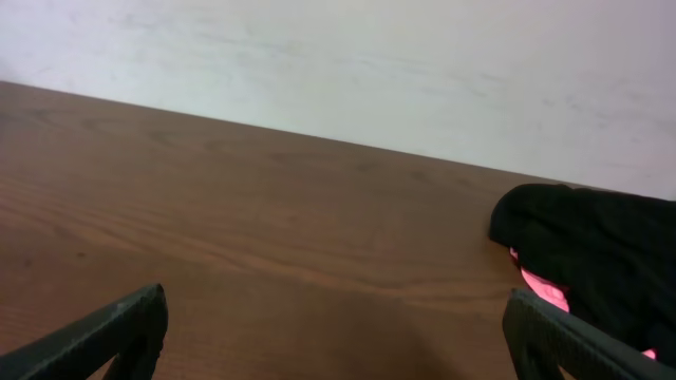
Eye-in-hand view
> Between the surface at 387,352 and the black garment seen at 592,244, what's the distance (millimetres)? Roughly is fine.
264 millimetres
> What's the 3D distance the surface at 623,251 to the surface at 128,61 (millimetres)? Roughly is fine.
766 millimetres
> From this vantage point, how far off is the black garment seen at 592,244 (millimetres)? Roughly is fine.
366 millimetres
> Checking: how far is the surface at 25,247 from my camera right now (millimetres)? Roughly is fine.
311 millimetres
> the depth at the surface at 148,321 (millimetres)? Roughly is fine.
86 millimetres
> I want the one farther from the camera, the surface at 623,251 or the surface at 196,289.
the surface at 623,251
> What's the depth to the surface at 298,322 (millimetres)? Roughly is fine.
283 millimetres
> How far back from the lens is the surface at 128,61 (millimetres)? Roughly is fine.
602 millimetres
